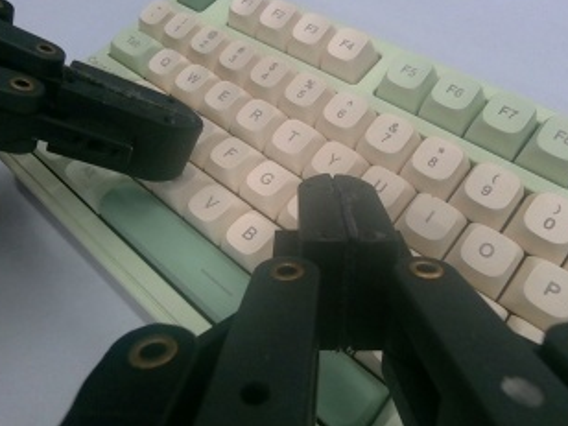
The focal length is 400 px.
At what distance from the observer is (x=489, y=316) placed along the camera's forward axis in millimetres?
61

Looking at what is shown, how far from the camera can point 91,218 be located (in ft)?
0.491

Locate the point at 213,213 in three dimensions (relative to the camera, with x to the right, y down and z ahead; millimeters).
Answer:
(-23, 0, 135)

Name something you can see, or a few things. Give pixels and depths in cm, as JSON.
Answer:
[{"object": "keyboard", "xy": [467, 176], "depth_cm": 12.6}]

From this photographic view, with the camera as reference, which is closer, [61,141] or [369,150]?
[61,141]

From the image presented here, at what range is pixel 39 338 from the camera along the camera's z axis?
0.152 metres

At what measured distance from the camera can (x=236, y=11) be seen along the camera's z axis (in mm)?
180

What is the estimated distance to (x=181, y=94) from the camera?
0.168m

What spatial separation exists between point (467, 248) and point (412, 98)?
60 mm

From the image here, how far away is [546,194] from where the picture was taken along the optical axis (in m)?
0.114

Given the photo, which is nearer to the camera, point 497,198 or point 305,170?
point 497,198

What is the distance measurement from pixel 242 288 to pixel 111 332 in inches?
2.41

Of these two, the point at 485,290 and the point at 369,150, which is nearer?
the point at 485,290

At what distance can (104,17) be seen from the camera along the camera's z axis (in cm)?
26.2

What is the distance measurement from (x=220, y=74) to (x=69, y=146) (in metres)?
0.078

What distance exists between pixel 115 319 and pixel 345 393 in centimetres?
9.2

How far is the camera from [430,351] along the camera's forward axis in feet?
0.194

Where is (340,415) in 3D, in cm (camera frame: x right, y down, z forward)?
(1.5, 5.2, 10.3)
